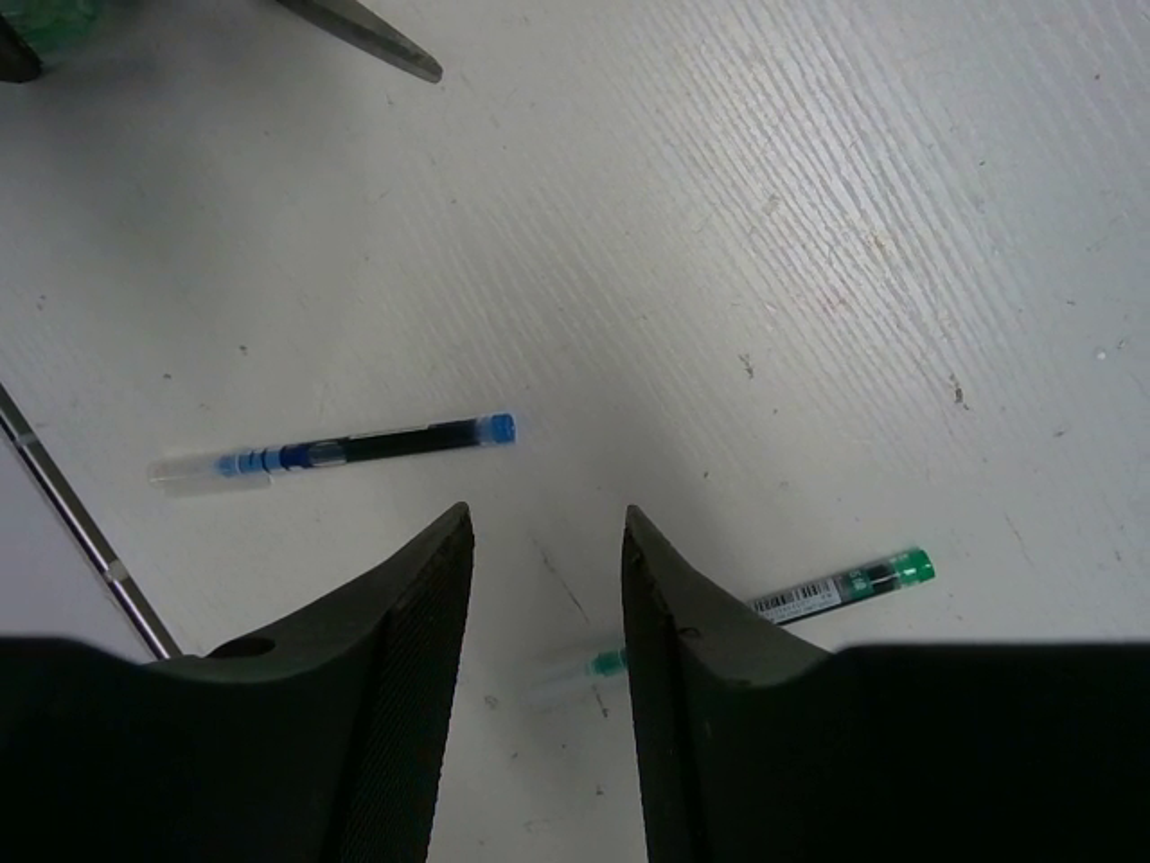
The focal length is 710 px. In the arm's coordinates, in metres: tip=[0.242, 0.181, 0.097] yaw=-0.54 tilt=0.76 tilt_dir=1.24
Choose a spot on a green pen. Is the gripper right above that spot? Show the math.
Green pen: at (845, 585)
Going straight down, the gripper lands at: (607, 456)
Gap right in the picture ~ 0.075 m
Gap up in the picture ~ -0.036 m
Picture right, in the arm's axes = (cos(yaw), sin(yaw)) = (cos(-0.54), sin(-0.54)) = (0.858, -0.514)
Picture up, in the arm's axes = (-sin(yaw), cos(yaw)) = (0.514, 0.858)
Move = gap right * picture right + gap up * picture up = 0.075 * (0.858, -0.514) + (-0.036) * (0.514, 0.858) = (0.046, -0.069) m
Target = tip + move = (0.242, 0.181) + (0.046, -0.069) = (0.288, 0.112) m
Distance to move = sqrt(0.046**2 + (-0.069)**2) = 0.083 m
Lined up (within 0.02 m)? 0.083 >= 0.02, so no
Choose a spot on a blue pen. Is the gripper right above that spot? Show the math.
Blue pen: at (342, 450)
Going straight down, the gripper lands at: (607, 456)
Gap right in the picture ~ -0.093 m
Gap up in the picture ~ 0.000 m
Picture right, in the arm's axes = (cos(yaw), sin(yaw)) = (cos(-0.54), sin(-0.54)) = (0.858, -0.514)
Picture up, in the arm's axes = (-sin(yaw), cos(yaw)) = (0.514, 0.858)
Move = gap right * picture right + gap up * picture up = -0.093 * (0.858, -0.514) + 0.000 * (0.514, 0.858) = (-0.080, 0.048) m
Target = tip + move = (0.242, 0.181) + (-0.080, 0.048) = (0.162, 0.229) m
Distance to move = sqrt((-0.080)**2 + 0.048**2) = 0.093 m
Lined up (within 0.02 m)? 0.093 >= 0.02, so no
